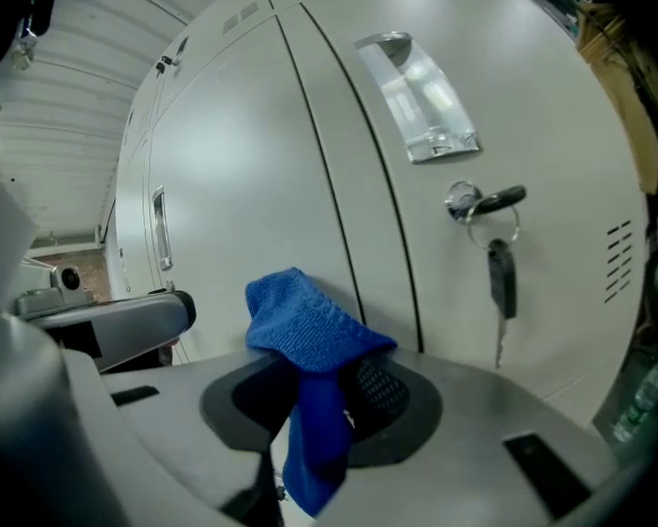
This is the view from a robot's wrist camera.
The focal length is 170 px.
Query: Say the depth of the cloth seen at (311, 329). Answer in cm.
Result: 8.1
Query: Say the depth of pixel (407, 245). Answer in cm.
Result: 8.6
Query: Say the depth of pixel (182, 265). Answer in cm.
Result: 15.1
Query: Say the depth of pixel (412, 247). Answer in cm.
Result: 8.6
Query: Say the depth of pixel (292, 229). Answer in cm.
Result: 10.5
